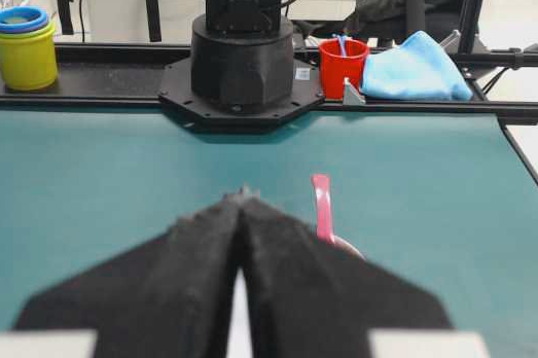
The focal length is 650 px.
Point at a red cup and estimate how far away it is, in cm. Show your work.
Pixel: (344, 65)
Edges: (320, 68), (363, 68)
Apparent span = 363 - 320 = 43 px
Actual span ~ 5.3 cm
Depth = focal length * actual span / apparent span = 650 * 5.3 / 43 = 80.1 cm
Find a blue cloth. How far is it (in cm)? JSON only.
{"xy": [416, 70], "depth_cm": 84.0}
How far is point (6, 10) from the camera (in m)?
0.785
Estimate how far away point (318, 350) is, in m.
0.065
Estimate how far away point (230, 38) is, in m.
0.719
